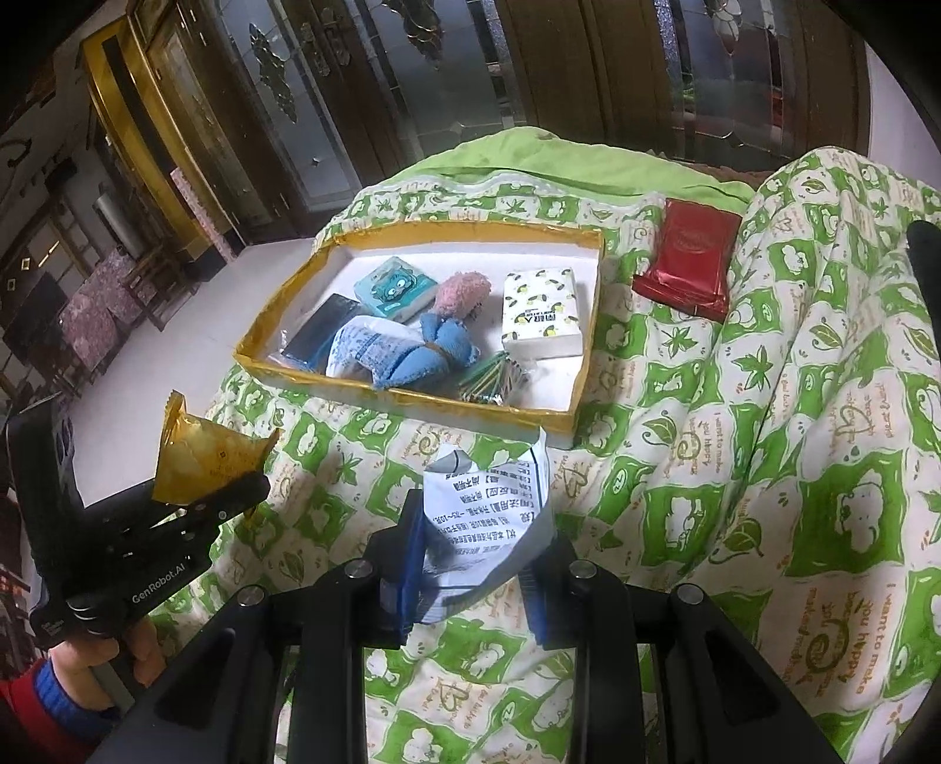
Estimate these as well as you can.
Using a camera-centered coordinate system with x right, y down, z forward, where is the white printed sachet, in centimetres? (-7.1, -4.2, 25.0)
